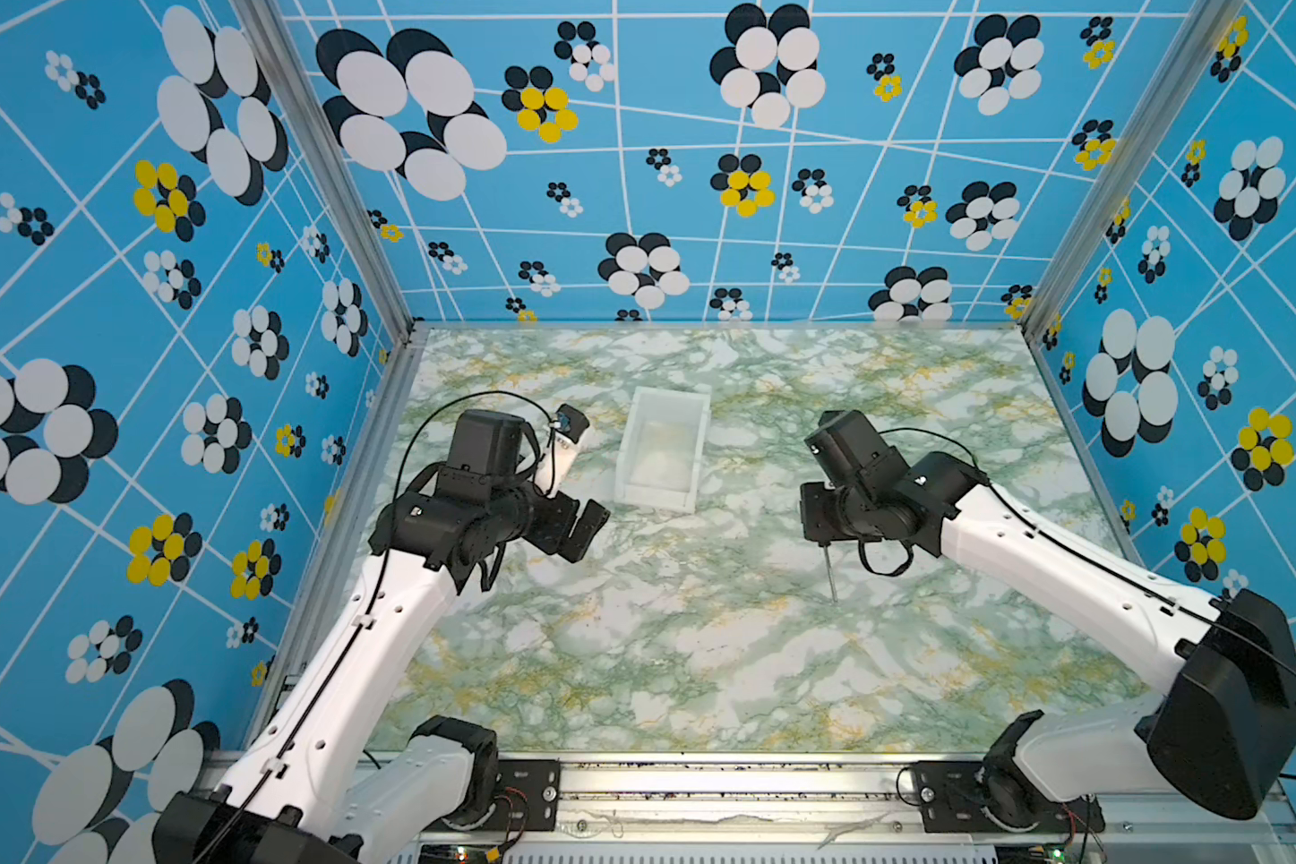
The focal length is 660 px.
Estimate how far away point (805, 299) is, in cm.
123.1
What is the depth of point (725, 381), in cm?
114.2
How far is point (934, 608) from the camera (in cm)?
89.3
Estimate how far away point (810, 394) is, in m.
1.13
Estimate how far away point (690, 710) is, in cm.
81.1
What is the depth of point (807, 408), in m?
1.11
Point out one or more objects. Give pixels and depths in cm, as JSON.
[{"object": "white plastic bin", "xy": [667, 426], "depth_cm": 107.8}]
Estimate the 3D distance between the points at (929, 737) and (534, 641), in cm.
50.4
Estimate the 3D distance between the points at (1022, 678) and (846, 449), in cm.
45.7
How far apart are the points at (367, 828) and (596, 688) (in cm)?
37.1
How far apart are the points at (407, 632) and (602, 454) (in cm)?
58.0
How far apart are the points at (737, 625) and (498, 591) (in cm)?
33.1
